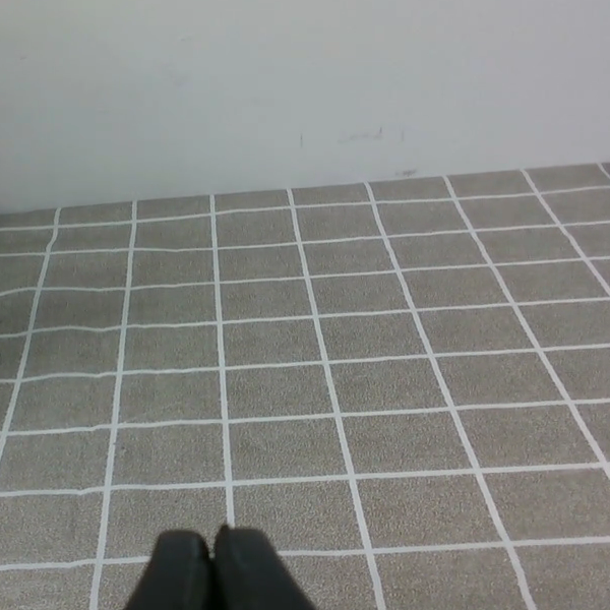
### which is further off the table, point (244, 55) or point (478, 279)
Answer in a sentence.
It's point (244, 55).

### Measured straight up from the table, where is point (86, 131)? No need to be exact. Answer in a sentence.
It's 46 mm up.

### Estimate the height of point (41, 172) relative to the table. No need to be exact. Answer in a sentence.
Its height is 21 mm.

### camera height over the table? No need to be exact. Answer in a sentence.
It's 252 mm up.

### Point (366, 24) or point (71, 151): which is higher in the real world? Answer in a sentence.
It's point (366, 24).

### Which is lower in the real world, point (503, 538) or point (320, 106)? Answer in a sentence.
Point (503, 538) is lower.

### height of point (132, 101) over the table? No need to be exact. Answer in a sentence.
Its height is 63 mm.

